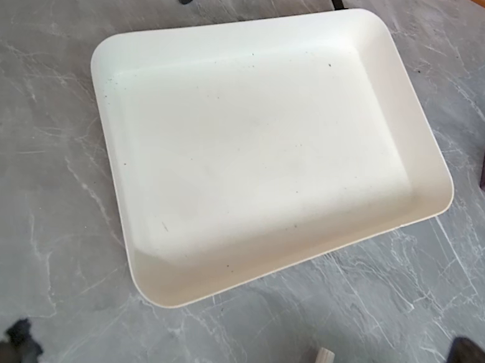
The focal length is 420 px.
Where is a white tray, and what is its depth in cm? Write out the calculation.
Location: (273, 148)
Edge pixels: (114, 182), (407, 77)
Size in pixels = sqrt((407 - 114)^2 + (182 - 77)^2) = 311 px
Actual size ≈ 27.2 cm
Distance from the camera = focal length * actual size / size in pixels = 420 * 27.2 / 311 = 36.7 cm
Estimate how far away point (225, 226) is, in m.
0.33
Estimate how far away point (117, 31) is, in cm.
36.3
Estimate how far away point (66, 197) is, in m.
0.30
